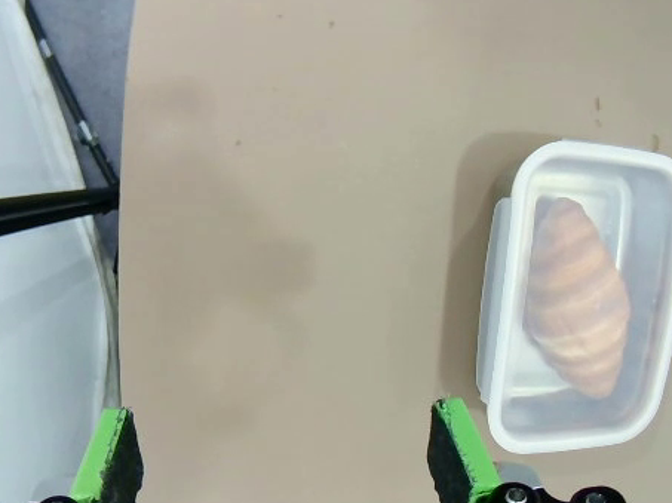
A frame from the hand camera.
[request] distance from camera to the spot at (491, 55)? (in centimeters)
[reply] 33.5cm.
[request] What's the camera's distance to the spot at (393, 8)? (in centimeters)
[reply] 32.8cm.
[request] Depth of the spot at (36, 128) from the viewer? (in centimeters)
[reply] 99.7cm.
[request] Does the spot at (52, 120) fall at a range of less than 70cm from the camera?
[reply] No.
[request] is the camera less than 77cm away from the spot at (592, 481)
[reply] Yes.
